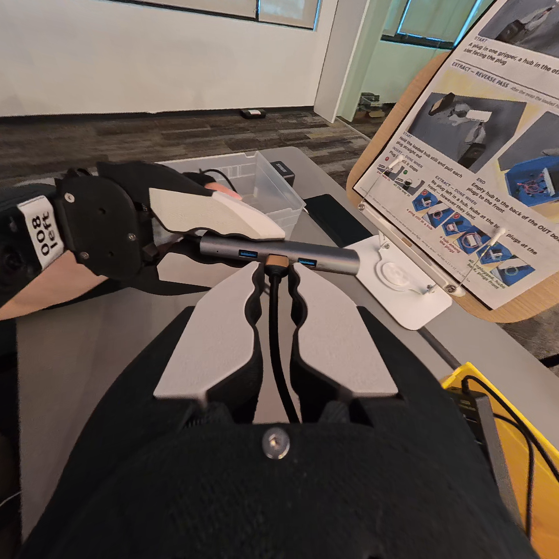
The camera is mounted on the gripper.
Tell me if point column 40, row 63 is farther away than point column 42, row 419.
Answer:
Yes.
For this image, determine the depth of point column 286, row 72.
Answer:
2719 millimeters.
Distance, point column 286, row 72 to point column 536, row 290?
Answer:
3435 millimeters.
Depth ordering question: point column 134, row 100 in front of point column 473, row 288 relative to the camera?
Answer:
No.
I'd like to know which is nearer the camera: point column 536, row 290 or point column 329, row 389.
Answer:
Point column 329, row 389.
How far are point column 134, row 100 and point column 329, row 389 from each other?
Answer:
3037 millimeters.
